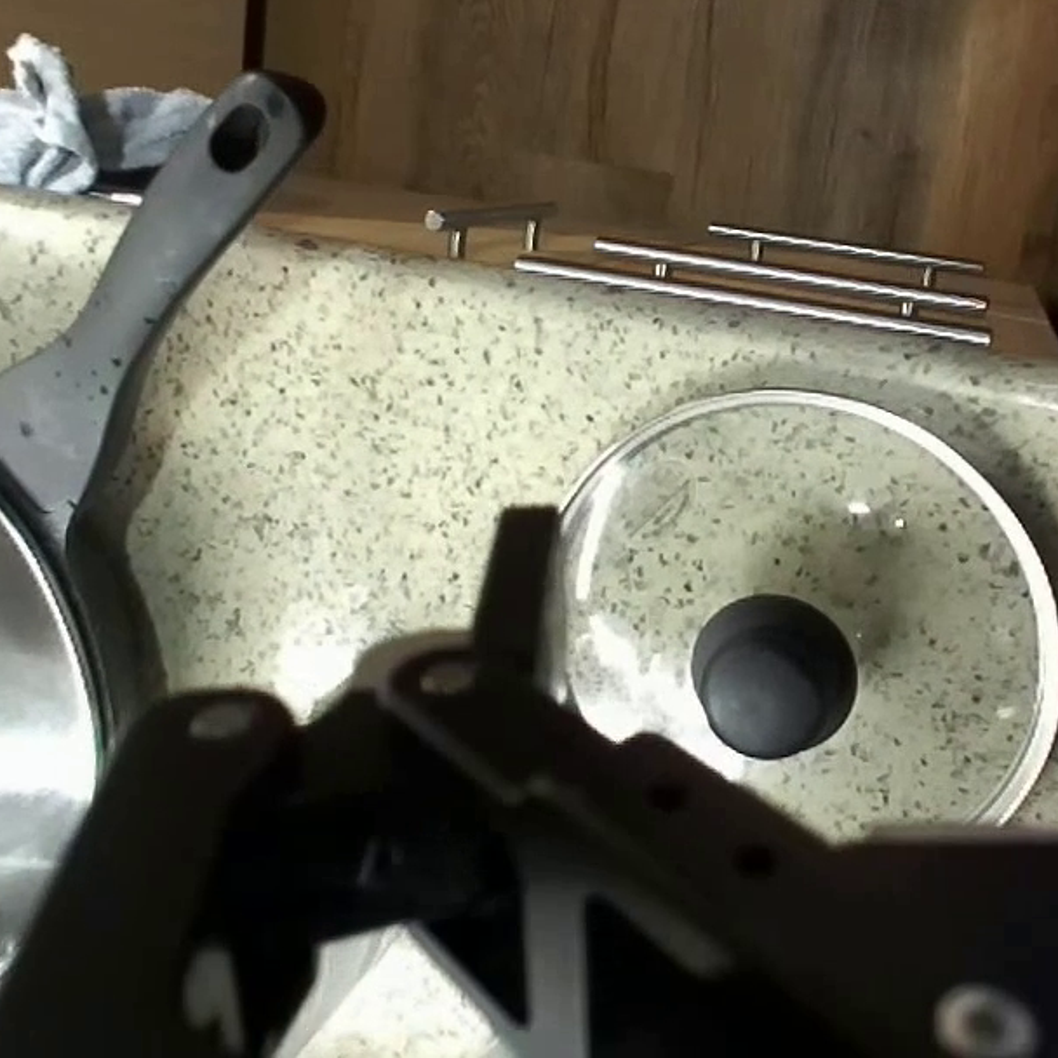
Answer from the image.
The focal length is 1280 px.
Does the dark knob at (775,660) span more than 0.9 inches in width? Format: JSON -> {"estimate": true}
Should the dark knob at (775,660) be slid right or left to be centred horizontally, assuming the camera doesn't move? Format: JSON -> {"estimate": "left"}
